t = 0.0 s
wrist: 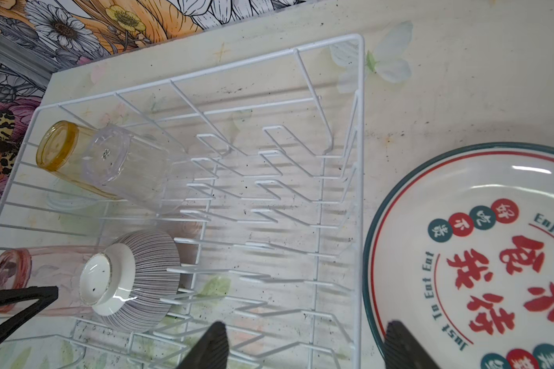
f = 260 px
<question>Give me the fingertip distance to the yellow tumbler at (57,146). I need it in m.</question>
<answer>About 0.381 m.</answer>
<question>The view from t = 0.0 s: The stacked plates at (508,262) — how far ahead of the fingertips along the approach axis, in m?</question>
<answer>About 0.090 m.</answer>
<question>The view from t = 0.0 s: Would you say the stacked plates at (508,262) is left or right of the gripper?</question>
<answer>Right.</answer>
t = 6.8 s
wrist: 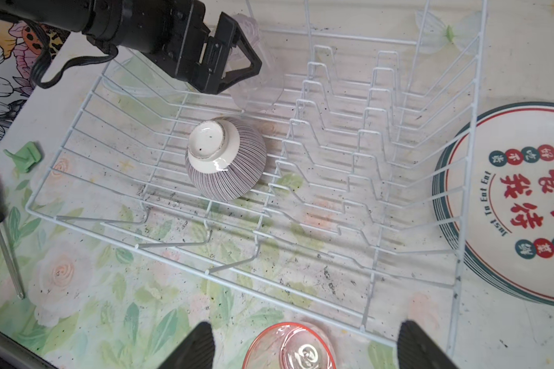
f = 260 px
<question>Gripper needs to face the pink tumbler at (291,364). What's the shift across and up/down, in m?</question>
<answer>Left: 0.014 m / down: 0.220 m.</answer>
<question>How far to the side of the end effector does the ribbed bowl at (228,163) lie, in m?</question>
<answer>Left: 0.090 m.</answer>
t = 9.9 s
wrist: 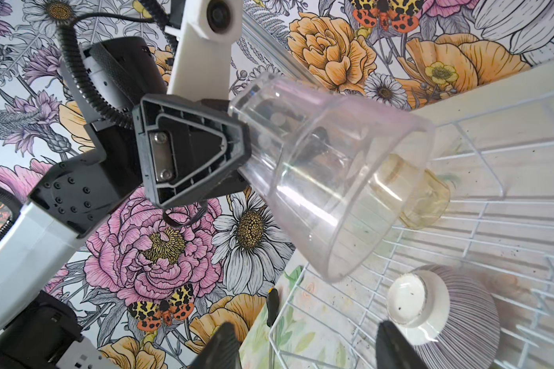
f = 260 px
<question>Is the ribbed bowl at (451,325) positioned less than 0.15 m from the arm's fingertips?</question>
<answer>No.</answer>
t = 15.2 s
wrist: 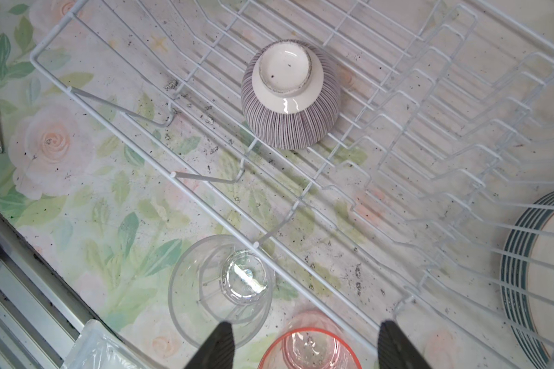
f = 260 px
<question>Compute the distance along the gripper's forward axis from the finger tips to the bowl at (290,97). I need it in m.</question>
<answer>About 0.192 m.</answer>
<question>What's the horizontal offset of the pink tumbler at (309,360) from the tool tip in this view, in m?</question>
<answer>Right: 0.007 m.</answer>
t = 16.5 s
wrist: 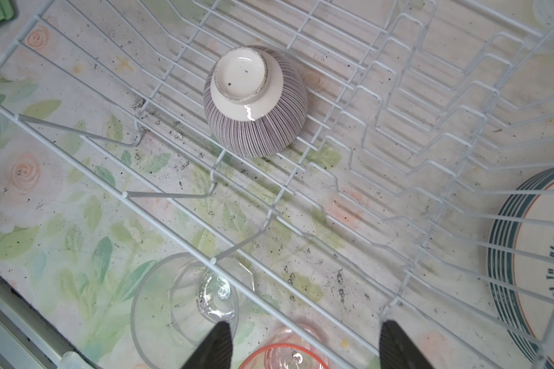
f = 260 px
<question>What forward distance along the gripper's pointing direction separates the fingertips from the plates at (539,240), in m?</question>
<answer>About 0.133 m.</answer>
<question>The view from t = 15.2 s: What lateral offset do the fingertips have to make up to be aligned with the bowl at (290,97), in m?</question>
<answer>Left: 0.011 m.</answer>
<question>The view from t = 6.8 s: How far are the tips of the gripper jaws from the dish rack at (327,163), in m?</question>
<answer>About 0.289 m.</answer>
